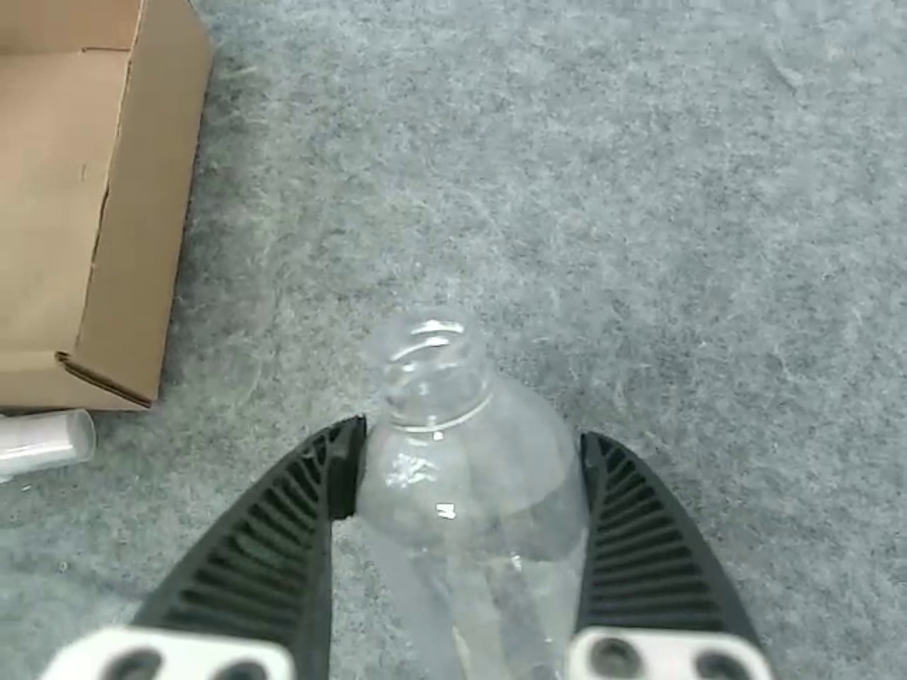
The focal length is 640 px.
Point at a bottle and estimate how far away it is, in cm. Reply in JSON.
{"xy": [471, 506], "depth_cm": 11.8}
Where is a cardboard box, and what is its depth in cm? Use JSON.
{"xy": [102, 77], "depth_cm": 26.5}
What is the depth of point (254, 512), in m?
0.10
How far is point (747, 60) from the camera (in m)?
0.27
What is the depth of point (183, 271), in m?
0.24
